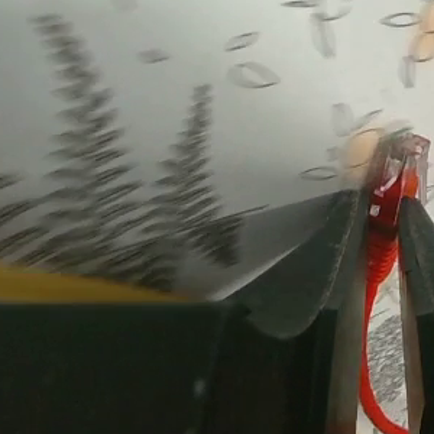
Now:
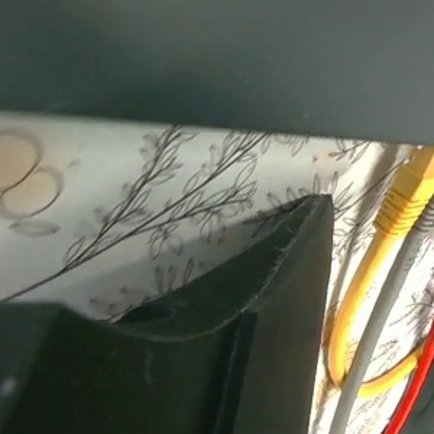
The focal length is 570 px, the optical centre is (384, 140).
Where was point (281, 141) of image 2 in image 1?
out of view
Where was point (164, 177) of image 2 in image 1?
out of view
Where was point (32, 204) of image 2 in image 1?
out of view
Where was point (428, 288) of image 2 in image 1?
out of view
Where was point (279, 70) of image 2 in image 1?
out of view
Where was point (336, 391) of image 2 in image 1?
out of view
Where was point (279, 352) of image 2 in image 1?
on the gripper
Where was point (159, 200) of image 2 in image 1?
out of view
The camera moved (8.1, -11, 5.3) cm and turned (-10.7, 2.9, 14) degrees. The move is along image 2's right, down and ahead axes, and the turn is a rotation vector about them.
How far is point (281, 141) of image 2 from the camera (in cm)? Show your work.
Same point in image 1: out of view, so can't triangulate
Depth by eye ~ 12.7 cm
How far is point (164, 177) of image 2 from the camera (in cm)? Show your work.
Same point in image 1: out of view, so can't triangulate
Depth by eye ~ 10.4 cm
